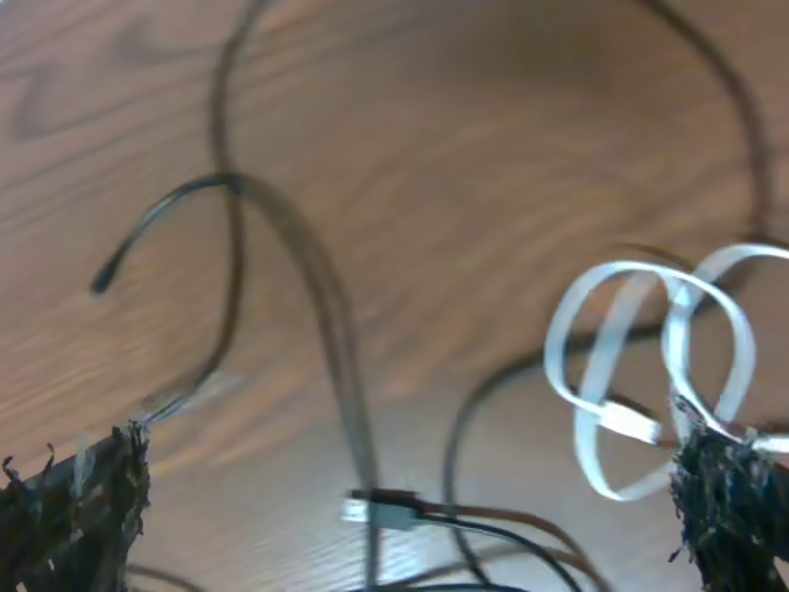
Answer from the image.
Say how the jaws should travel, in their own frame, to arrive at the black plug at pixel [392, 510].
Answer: Left: 5 mm, down: 164 mm, forward: 150 mm.
